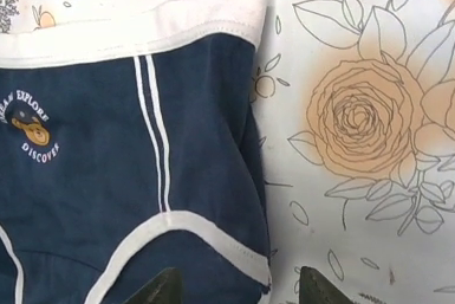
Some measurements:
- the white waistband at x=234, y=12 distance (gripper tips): 95 mm
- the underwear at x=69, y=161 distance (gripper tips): 126 mm
